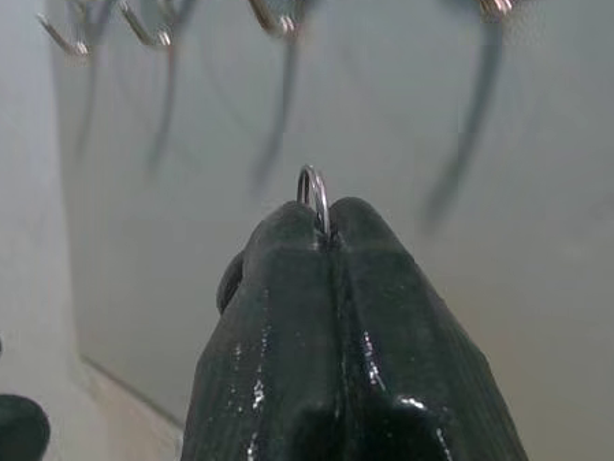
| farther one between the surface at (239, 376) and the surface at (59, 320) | surface at (59, 320) |
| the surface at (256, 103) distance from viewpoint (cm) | 18 |
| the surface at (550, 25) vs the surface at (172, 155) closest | surface at (550, 25) |
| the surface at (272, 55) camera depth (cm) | 17 |
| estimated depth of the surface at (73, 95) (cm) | 27 |
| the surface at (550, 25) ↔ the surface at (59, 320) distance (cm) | 32 |
